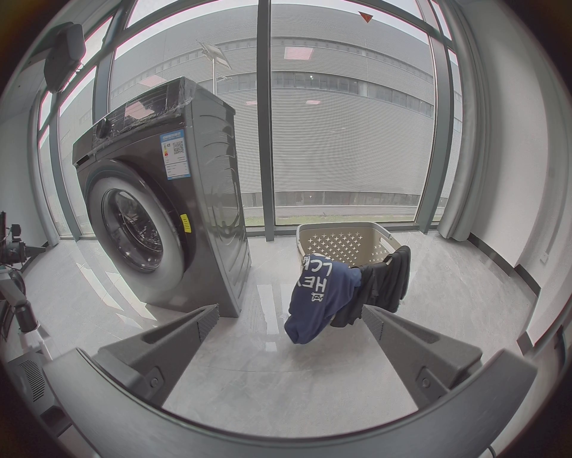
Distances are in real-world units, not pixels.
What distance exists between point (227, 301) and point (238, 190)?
0.479 meters

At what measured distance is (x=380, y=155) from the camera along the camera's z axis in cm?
104.5

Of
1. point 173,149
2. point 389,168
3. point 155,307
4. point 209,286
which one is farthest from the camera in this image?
point 389,168

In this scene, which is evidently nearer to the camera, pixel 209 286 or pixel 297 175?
pixel 209 286

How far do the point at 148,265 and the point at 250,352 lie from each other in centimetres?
50.2

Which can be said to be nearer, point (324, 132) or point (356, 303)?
point (356, 303)

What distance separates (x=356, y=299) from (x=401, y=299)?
0.786ft

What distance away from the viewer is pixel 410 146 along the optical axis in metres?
1.000

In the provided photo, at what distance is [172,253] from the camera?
1.209 feet

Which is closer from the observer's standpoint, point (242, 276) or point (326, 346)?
point (326, 346)

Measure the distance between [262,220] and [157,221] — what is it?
92.9cm

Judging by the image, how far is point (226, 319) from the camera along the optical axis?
610 millimetres

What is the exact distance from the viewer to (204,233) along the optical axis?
0.391 m

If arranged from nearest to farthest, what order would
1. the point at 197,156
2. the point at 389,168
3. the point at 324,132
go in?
the point at 197,156 < the point at 324,132 < the point at 389,168

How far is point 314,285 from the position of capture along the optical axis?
41.1cm

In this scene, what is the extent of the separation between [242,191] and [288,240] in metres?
0.504

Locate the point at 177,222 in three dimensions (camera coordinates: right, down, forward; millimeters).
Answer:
(-284, -15, 353)

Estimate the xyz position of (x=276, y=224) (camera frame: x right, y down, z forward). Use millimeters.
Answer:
(-81, -35, 1289)

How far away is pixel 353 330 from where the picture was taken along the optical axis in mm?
551

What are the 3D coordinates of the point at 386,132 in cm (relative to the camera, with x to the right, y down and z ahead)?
(77.8, -74.4, 95.5)

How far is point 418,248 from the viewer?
102.3 centimetres

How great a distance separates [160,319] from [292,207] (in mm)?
1123

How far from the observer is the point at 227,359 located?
0.453 m
